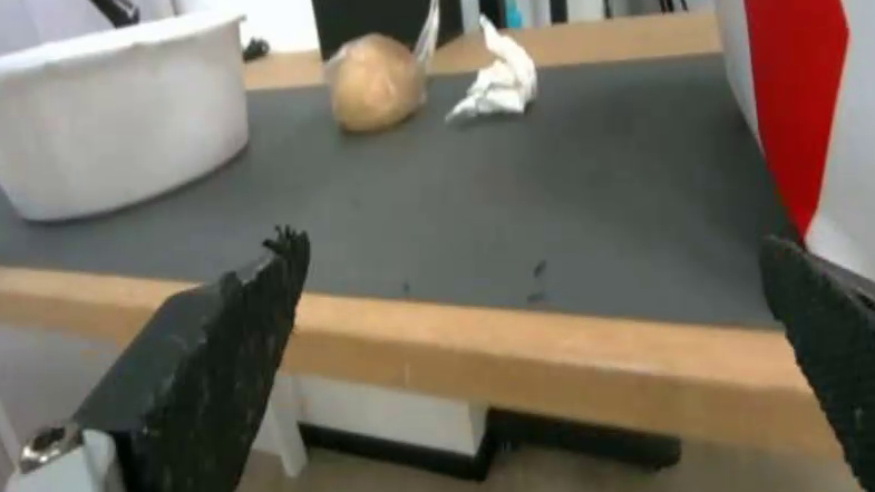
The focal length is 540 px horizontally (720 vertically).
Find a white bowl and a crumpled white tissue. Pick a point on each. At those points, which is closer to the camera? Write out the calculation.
White bowl: pixel (110, 122), depth ≈ 41.0 cm
Crumpled white tissue: pixel (499, 85), depth ≈ 49.0 cm
Comparison: 41.0 < 49.0
Closer to the camera: white bowl
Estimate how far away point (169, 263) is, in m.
0.350
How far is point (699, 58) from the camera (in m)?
0.550
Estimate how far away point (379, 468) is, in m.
1.324
